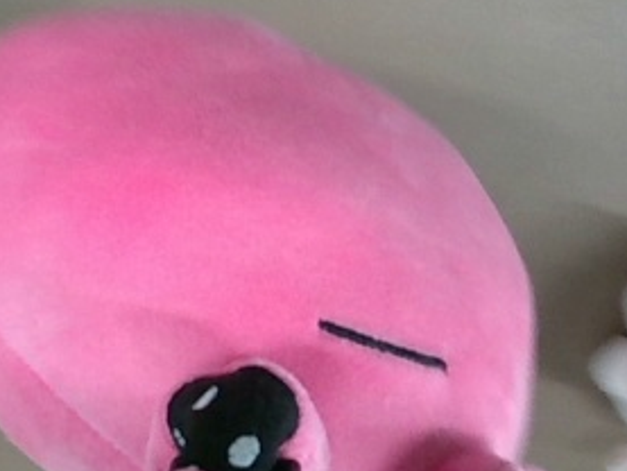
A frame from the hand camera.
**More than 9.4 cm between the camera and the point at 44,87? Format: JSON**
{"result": true}

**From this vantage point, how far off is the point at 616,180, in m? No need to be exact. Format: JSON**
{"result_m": 0.55}

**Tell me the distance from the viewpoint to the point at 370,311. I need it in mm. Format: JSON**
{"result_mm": 183}

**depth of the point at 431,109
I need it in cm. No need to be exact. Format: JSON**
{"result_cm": 51}

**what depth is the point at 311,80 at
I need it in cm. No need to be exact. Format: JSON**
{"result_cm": 21}

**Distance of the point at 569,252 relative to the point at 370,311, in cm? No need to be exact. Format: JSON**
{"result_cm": 40}

